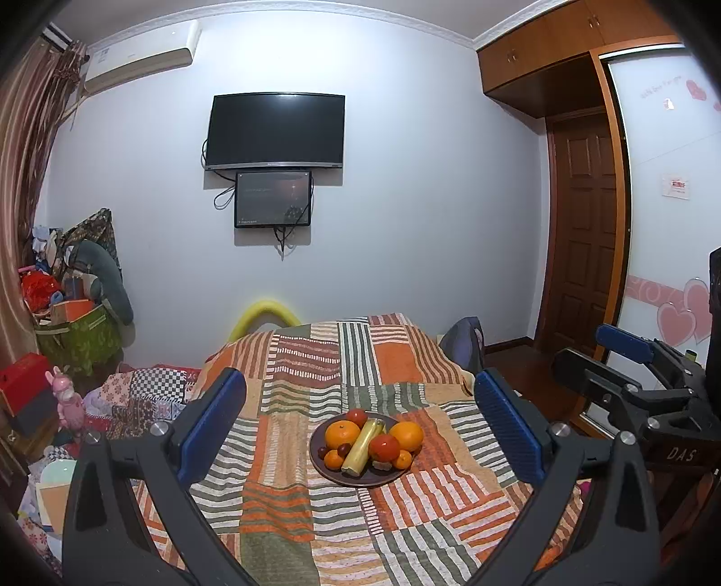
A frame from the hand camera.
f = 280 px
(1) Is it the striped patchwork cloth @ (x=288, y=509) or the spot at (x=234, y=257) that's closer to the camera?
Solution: the striped patchwork cloth @ (x=288, y=509)
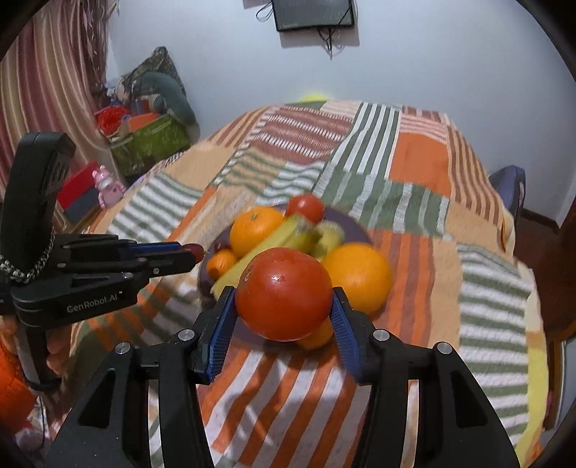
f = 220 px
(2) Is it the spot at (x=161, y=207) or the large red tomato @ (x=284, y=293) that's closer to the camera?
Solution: the large red tomato @ (x=284, y=293)
